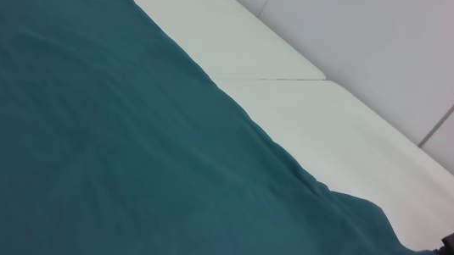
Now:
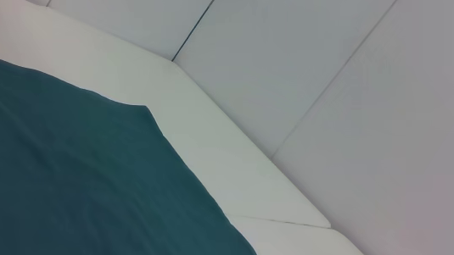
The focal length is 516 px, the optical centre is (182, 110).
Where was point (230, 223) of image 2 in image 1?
[217, 87]
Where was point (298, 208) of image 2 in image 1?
[290, 64]
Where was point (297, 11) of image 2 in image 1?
out of view
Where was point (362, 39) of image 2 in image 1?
out of view
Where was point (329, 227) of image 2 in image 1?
[324, 79]
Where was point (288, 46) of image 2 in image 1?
out of view
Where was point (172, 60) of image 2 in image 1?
out of view
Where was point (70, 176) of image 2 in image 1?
[29, 58]
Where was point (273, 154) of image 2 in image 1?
[260, 11]
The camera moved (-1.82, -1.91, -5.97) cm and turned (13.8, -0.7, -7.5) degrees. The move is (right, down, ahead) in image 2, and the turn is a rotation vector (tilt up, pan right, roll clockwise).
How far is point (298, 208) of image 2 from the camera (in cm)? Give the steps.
Match in image 1: (290, 64)
Lens distortion: small
With the camera's turn undone = (290, 64) rotated by (-13.8, 0.7, 7.5) degrees = (295, 204)
Shift in y = 204 - 208 = -4 px, too small to triangulate
Estimated depth ~ 91.0 cm
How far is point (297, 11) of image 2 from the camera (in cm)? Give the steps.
Match in image 1: out of view, so can't triangulate
Estimated depth ~ 111.1 cm
